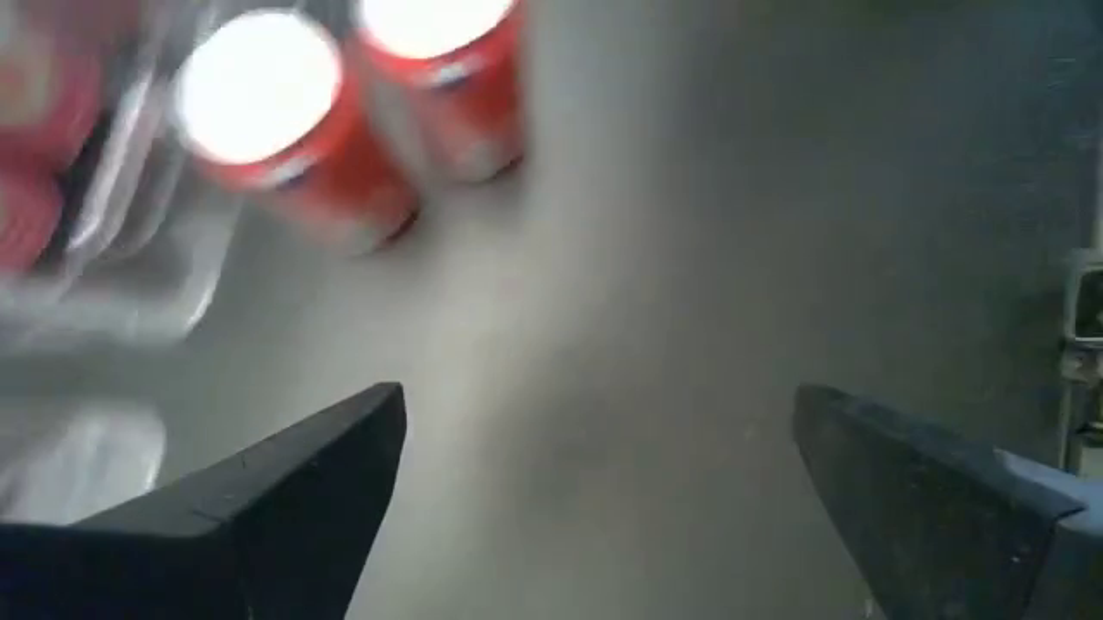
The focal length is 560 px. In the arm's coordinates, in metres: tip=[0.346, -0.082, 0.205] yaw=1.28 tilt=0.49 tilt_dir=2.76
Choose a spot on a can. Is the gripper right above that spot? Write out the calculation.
Can: pixel (273, 128)
Where the gripper would land: (557, 401)
Offset right in the image ≈ -0.111 m
Offset up in the image ≈ 0.102 m
Image right, in the arm's axes = (cos(yaw), sin(yaw)) = (cos(1.28), sin(1.28)) = (0.287, 0.958)
Image up, in the arm's axes = (-sin(yaw), cos(yaw)) = (-0.958, 0.287)
Move = offset right × image right + offset up × image up = -0.111 × (0.287, 0.958) + 0.102 × (-0.958, 0.287) = (-0.130, -0.077) m
Goal = tip + move = (0.346, -0.082) + (-0.130, -0.077) = (0.216, -0.159) m
Distance to move = √((-0.130)² + (-0.077)²) = 0.151 m
Lined up (within 0.02 m)? 0.151 ≥ 0.02, so no
